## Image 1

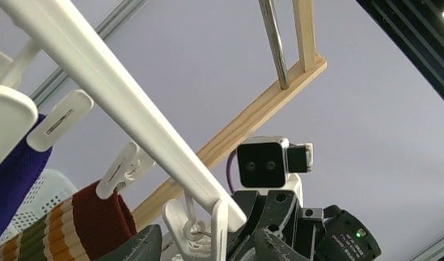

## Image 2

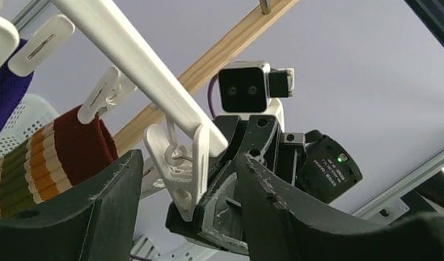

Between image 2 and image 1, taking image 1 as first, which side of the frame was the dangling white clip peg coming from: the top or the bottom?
The bottom

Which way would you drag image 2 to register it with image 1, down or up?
Down

